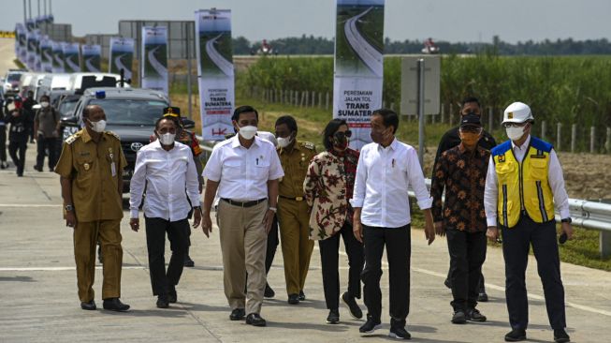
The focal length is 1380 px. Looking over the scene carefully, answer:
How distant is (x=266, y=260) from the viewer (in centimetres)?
1318

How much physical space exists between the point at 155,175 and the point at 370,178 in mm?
2563

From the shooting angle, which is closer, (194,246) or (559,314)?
(559,314)

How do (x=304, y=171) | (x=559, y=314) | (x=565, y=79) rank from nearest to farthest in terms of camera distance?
(x=559, y=314) → (x=304, y=171) → (x=565, y=79)

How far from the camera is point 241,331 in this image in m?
11.1

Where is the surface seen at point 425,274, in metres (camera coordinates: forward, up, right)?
(15.09, -1.12, 1.31)

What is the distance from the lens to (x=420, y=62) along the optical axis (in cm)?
2092

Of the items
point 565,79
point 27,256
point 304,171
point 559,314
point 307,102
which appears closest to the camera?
point 559,314

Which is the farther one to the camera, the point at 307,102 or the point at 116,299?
the point at 307,102

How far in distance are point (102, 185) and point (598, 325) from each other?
4.45 metres

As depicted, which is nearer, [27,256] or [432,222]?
[432,222]

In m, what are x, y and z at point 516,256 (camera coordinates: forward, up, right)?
(10.77, -0.66, 1.64)

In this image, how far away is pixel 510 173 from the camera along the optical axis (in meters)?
10.7

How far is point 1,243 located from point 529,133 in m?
9.23

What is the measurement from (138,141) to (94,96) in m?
3.50

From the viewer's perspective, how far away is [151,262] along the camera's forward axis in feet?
41.1

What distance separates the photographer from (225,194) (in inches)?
456

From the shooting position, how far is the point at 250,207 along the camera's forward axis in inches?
455

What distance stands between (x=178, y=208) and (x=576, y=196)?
1518cm

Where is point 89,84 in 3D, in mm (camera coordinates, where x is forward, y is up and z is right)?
(44375, 2778, -6937)

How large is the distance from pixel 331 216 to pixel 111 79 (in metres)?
32.0

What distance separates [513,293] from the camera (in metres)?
10.8

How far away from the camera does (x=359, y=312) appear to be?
11.8 m
